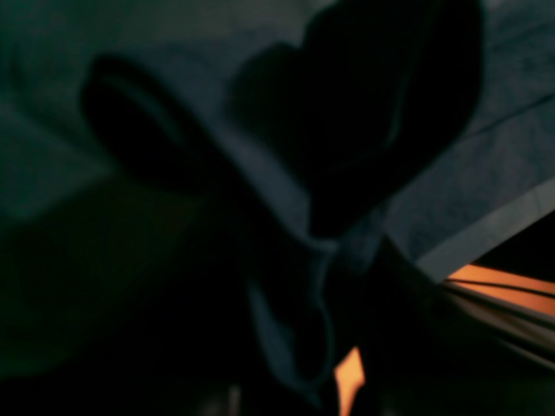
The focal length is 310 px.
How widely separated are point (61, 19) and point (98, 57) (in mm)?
16

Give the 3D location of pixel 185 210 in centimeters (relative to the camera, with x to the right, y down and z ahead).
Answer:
(-4.0, 0.1, 14.3)

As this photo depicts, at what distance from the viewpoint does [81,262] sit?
0.456 ft

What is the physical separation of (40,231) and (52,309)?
3.3 centimetres

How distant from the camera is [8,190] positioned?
12.7 cm

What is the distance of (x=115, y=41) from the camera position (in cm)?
13.0

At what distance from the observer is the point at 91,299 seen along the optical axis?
14.2 cm

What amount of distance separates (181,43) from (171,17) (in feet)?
0.041

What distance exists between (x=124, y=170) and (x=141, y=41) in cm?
5.1

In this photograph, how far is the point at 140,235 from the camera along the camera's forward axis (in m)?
0.145

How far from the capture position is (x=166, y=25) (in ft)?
0.437

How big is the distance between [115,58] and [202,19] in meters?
0.039

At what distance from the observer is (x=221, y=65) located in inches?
5.47

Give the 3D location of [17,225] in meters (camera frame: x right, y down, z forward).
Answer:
(-0.099, 0.007, 0.129)

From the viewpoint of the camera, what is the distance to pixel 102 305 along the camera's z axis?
0.144 meters

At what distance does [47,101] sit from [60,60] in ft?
0.053

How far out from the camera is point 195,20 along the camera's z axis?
0.136 m

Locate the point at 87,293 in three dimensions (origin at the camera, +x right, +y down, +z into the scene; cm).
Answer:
(-8.0, 3.6, 14.1)
